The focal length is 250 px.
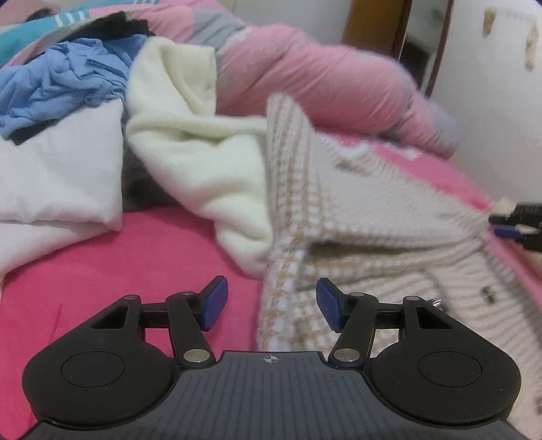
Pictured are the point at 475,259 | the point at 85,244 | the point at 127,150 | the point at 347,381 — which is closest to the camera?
the point at 347,381

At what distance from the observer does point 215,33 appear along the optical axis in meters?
0.380

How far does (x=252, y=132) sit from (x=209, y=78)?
0.657 feet

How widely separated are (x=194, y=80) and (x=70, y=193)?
0.271 meters

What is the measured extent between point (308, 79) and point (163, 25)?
1.033 feet

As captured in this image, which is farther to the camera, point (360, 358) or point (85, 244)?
point (85, 244)

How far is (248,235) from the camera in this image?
211mm

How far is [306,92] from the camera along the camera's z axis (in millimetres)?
495

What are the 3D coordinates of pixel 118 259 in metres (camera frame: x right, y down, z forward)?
(-0.136, 0.033, 0.195)

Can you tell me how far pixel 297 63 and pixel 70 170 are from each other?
46.2 cm

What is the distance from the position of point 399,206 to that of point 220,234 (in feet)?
0.848

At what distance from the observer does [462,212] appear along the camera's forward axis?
36.1cm

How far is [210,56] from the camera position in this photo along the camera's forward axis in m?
0.371

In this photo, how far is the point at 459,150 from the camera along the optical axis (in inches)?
53.75

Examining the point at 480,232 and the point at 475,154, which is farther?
the point at 475,154

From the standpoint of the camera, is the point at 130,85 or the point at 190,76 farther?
the point at 190,76

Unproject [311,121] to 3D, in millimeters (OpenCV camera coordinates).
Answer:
(99, -249, 587)

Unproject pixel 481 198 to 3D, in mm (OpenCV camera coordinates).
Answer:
(650, -75, 589)

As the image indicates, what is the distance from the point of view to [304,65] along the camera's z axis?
46.2cm

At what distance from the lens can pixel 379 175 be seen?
437 millimetres

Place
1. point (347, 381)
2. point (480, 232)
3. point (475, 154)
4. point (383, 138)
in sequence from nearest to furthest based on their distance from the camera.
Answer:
1. point (347, 381)
2. point (480, 232)
3. point (383, 138)
4. point (475, 154)

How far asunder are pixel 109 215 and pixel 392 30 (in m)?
2.791

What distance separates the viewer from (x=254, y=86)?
1.486 feet
